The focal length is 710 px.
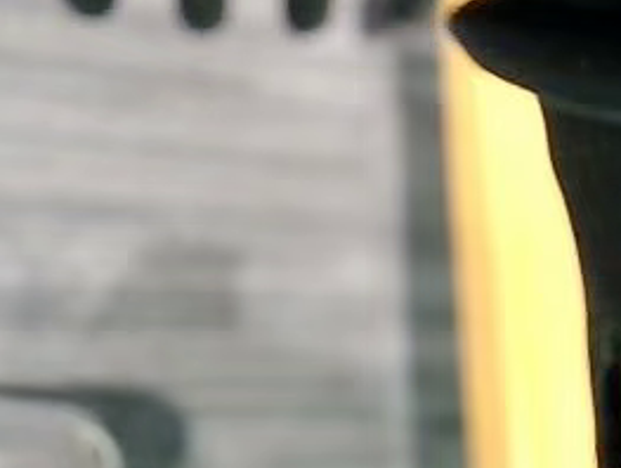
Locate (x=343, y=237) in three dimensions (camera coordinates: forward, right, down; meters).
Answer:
(0.643, 0.029, 0.003)

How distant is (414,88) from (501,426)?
35.8 centimetres

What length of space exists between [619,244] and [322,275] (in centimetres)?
55.2

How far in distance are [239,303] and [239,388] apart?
2.60 inches

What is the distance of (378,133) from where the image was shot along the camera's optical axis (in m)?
0.68

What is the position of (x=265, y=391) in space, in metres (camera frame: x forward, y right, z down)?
(0.585, -0.037, 0.124)

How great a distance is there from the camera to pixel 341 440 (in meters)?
0.60

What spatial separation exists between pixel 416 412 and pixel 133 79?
37.0 cm

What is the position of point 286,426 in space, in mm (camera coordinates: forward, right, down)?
(586, -20, 151)

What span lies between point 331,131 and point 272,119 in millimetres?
58

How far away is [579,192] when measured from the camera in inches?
3.09

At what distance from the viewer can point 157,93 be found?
0.60m

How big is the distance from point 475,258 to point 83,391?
294mm

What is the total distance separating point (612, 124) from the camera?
0.07 meters

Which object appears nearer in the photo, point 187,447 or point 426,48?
point 187,447

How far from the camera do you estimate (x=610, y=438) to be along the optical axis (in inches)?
3.55

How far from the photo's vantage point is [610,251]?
7.8 cm

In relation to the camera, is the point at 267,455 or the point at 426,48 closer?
the point at 267,455

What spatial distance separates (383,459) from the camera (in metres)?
0.61

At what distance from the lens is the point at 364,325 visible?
634 millimetres
